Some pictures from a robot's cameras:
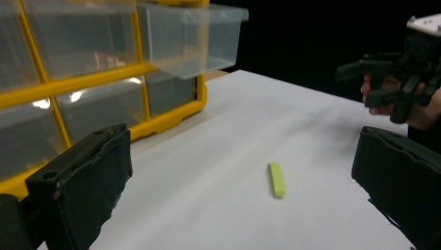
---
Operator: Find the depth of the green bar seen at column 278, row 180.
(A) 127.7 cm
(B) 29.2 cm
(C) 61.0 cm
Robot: (B)
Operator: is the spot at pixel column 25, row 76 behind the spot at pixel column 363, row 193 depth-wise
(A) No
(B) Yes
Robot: (A)
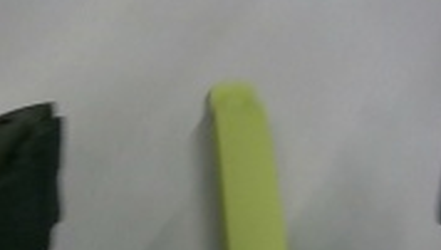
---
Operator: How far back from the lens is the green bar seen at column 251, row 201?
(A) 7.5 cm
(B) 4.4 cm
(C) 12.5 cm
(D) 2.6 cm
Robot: (C)
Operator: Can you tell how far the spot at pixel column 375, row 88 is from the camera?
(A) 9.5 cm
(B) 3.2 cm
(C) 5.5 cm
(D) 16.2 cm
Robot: (D)
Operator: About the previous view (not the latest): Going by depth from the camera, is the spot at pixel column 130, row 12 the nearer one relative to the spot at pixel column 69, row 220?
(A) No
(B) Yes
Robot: (A)
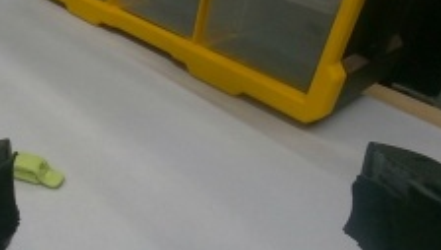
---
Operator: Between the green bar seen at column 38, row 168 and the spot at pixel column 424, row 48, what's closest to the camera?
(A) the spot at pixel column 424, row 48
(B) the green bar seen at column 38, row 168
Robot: (B)
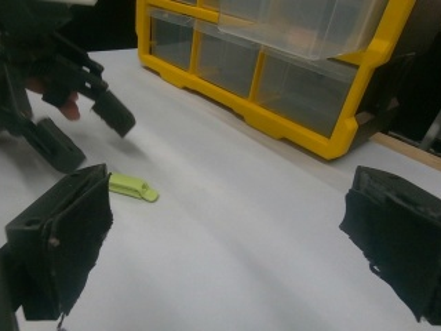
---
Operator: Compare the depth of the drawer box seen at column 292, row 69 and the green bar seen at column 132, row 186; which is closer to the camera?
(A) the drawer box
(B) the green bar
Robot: (B)
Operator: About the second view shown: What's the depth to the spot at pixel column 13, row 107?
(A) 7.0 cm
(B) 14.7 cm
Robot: (B)
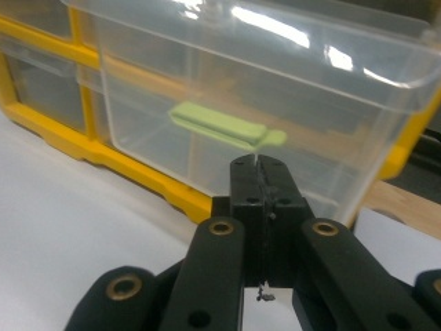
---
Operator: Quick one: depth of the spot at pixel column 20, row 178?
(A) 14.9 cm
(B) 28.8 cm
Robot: (B)
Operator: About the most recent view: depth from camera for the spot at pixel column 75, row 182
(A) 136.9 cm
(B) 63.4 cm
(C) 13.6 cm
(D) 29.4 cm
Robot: (D)
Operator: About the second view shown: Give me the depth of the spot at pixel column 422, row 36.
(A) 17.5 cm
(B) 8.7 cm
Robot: (A)
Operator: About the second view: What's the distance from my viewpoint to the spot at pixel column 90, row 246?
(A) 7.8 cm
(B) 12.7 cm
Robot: (B)
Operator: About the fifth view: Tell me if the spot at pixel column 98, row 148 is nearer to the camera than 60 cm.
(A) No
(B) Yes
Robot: (B)
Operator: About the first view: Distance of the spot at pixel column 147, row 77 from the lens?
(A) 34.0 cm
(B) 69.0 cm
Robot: (A)
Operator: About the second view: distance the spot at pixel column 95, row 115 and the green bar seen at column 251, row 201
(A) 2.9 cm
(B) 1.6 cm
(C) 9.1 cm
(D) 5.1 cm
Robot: (D)
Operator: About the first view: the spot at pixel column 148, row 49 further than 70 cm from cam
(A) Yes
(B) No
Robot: (B)
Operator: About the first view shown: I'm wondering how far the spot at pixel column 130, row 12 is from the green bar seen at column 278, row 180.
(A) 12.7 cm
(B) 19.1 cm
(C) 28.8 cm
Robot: (C)
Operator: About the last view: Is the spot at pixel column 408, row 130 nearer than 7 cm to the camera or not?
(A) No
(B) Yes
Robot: (A)
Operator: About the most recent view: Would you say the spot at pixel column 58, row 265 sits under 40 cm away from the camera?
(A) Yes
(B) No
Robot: (A)
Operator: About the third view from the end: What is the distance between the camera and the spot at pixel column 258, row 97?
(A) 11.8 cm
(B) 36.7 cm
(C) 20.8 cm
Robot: (B)
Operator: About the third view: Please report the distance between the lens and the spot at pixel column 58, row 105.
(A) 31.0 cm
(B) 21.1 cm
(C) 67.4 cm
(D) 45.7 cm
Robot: (A)
